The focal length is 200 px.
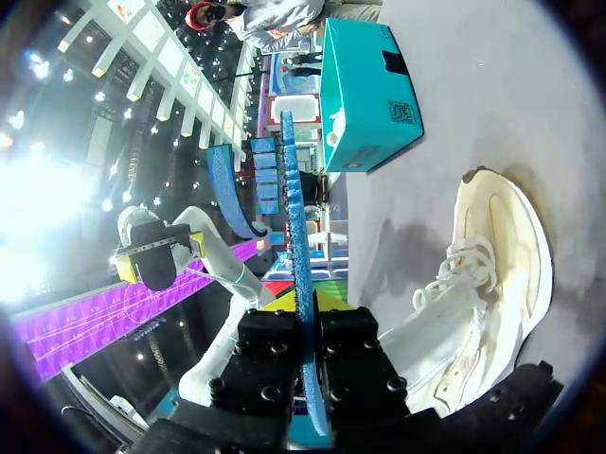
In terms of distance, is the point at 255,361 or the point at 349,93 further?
the point at 349,93

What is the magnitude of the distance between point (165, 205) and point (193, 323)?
410.2cm

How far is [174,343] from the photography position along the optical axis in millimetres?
4286

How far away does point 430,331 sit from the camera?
10.4 cm

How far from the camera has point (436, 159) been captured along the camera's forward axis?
253 mm

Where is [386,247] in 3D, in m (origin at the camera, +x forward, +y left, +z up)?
(0.484, -0.205, -0.077)

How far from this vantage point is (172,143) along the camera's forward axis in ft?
15.90

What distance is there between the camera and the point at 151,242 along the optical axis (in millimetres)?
230

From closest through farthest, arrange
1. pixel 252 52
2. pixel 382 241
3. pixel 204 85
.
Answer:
1. pixel 382 241
2. pixel 204 85
3. pixel 252 52

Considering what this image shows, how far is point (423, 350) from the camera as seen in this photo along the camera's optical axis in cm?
9.6

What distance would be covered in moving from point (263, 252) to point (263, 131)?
4927 mm

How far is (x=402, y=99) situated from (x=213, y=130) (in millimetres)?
8065

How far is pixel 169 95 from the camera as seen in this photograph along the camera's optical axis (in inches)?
159.24

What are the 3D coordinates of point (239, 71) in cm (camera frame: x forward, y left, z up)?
(682.3, 303.4, 650.8)

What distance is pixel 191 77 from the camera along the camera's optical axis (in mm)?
4759

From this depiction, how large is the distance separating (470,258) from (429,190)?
205 mm

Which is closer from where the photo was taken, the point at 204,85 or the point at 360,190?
the point at 360,190

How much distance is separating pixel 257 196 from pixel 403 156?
7.29m

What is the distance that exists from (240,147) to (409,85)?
8224 mm

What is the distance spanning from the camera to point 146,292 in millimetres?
3659

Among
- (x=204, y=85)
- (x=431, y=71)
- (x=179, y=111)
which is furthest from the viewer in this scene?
(x=204, y=85)

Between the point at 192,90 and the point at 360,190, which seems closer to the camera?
the point at 360,190

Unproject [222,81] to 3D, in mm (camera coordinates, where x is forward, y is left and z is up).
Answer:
(6432, 3514, 5662)
